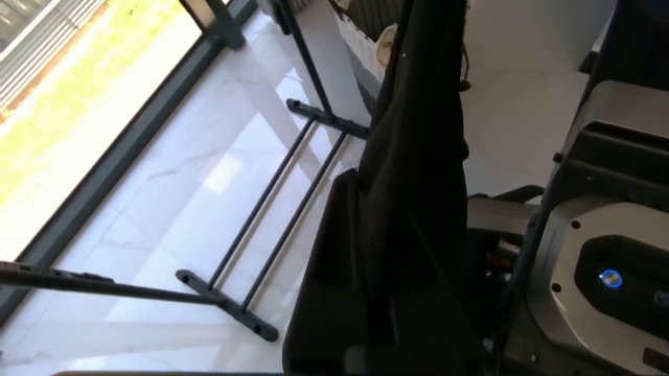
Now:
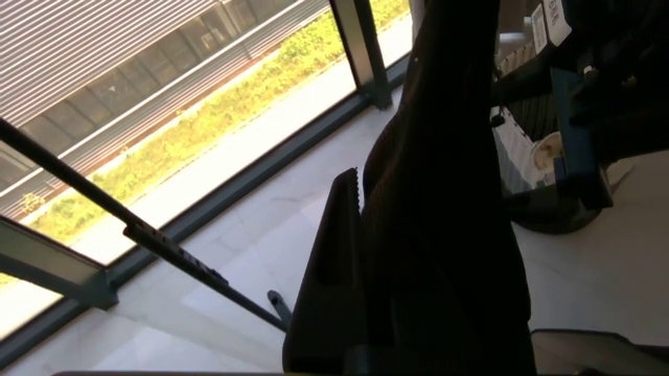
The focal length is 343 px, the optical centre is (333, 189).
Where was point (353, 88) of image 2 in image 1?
[199, 33]
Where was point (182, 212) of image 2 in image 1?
[43, 226]
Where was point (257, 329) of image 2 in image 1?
[177, 313]
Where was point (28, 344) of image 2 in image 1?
out of view
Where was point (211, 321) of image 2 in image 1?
[124, 325]
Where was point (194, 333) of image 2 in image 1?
[109, 345]
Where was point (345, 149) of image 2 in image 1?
[212, 101]
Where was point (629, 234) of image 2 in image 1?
[478, 109]
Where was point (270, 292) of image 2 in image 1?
[178, 273]
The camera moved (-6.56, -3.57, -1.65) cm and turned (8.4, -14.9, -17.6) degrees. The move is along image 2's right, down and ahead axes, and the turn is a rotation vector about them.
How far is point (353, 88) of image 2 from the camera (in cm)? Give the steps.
Match in image 1: (199, 33)
Lens distortion: small
Corrected for the turn = (199, 33) rotated by (-8.4, 14.9, 17.6) degrees = (337, 79)
Parallax in x = 337 - 353 = -16 px
Pixels from centre = 337 - 333 = 4 px
Depth = (focal length × move right - pixels from centre × move ahead) / parallax = (343 × (-6.56) - 4 × (-1.65)) / (-16) = (-2250.08 - (-6.6)) / (-16) = -2243.48 / (-16) = 140.2 cm
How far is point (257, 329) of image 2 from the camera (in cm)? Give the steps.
Match in image 1: (177, 313)
Lens distortion: small
Corrected for the turn = (177, 313) rotated by (-8.4, 14.9, 17.6) degrees = (233, 319)
Parallax in x = 233 - 257 = -24 px
Pixels from centre = 233 - 333 = -100 px
Depth = (focal length × move right - pixels from centre × move ahead) / parallax = (343 × (-6.56) - (-100) × (-1.65)) / (-24) = (-2250.08 - 165) / (-24) = -2415.08 / (-24) = 100.6 cm
